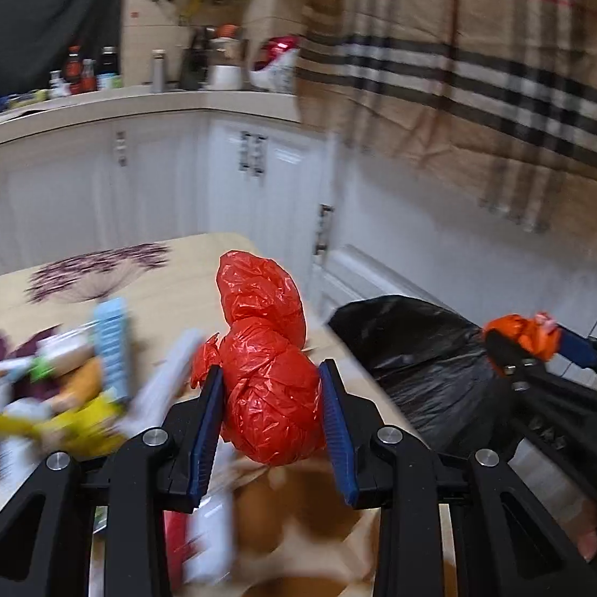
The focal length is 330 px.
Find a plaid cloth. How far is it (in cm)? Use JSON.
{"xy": [499, 59], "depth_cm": 25.5}
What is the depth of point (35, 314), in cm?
25.9
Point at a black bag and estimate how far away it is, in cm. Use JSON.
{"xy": [423, 354], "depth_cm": 44.4}
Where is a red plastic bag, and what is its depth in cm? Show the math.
Pixel: (256, 286)
Opposite edges: (216, 281), (302, 309)
Size in pixels = √((302 − 216)² + (309 − 281)²) = 90 px
Actual size ≈ 3.9 cm
Depth = focal length × actual size ÷ size in pixels = 330 × 3.9 ÷ 90 = 14.3 cm
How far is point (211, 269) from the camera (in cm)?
34.0
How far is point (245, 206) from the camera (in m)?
0.977
